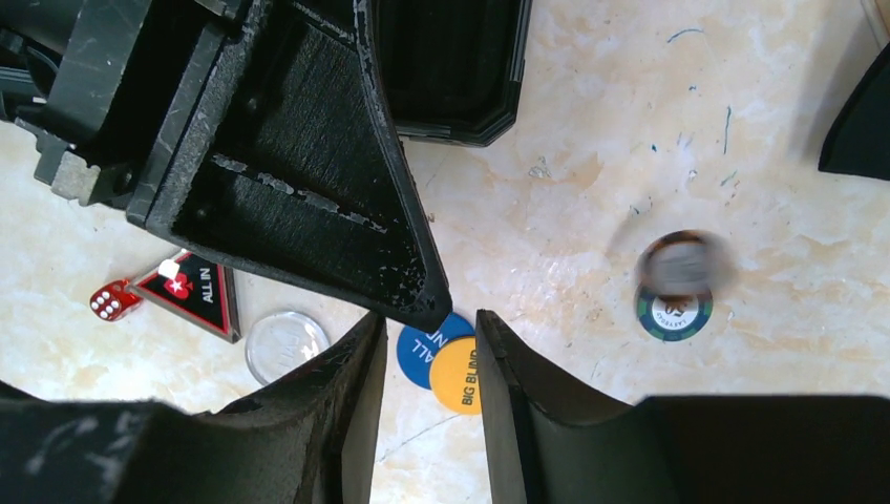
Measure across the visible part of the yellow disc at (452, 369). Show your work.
Physical size ≈ 4.3 cm
Opposite edges: (450, 341), (457, 412)
Size in pixels = √((457 − 450)² + (412 − 341)²) = 71 px
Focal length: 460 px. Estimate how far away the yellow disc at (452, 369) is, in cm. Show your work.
Depth = focal length × physical size / size in pixels = 460 × 4.3 / 71 = 27.9 cm
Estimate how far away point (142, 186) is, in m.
0.100
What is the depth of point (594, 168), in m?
0.246
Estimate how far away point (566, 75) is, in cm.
23.7
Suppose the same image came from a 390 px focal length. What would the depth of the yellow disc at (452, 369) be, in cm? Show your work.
Depth = focal length × physical size / size in pixels = 390 × 4.3 / 71 = 23.6 cm
